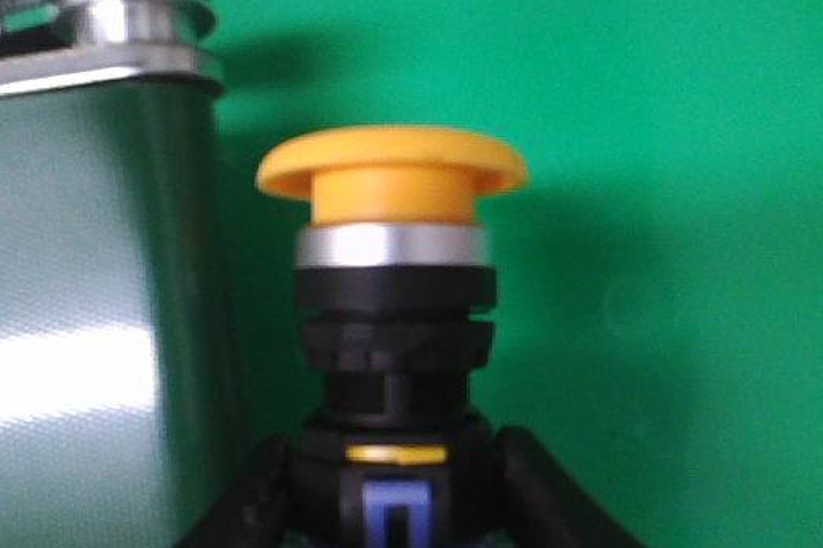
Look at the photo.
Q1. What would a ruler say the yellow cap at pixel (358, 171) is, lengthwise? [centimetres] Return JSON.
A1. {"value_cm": 3.6}

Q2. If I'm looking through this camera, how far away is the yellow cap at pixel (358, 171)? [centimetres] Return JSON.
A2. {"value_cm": 10.1}

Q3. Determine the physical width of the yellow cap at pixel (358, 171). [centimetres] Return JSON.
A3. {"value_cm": 1.2}

